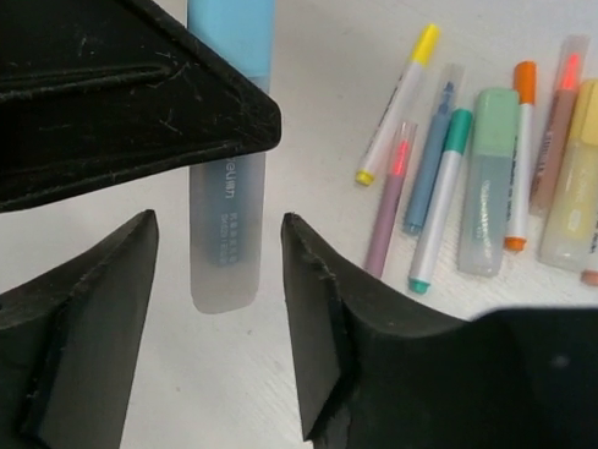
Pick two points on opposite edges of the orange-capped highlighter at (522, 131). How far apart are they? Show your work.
Actual span ≈ 12.3 cm
Edges: (516, 251), (526, 62)
Span in pixels = √((526 - 516)² + (251 - 62)²) = 189 px
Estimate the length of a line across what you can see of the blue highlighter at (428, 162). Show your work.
Actual span ≈ 12.0 cm
Edges: (409, 234), (455, 65)
Span in pixels = √((455 - 409)² + (234 - 65)²) = 175 px
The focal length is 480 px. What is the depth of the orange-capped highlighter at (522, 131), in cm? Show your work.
Depth = focal length · actual span / span in pixels = 480 · 12.3 / 189 = 31.2 cm
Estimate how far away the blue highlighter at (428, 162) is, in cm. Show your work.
Depth = focal length · actual span / span in pixels = 480 · 12.0 / 175 = 32.9 cm
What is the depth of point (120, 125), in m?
0.117
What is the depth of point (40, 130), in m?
0.111
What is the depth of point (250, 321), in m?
0.333
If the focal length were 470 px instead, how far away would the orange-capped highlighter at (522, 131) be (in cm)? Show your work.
Depth = focal length · actual span / span in pixels = 470 · 12.3 / 189 = 30.6 cm
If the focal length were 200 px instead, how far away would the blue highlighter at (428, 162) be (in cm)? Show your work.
Depth = focal length · actual span / span in pixels = 200 · 12.0 / 175 = 13.7 cm
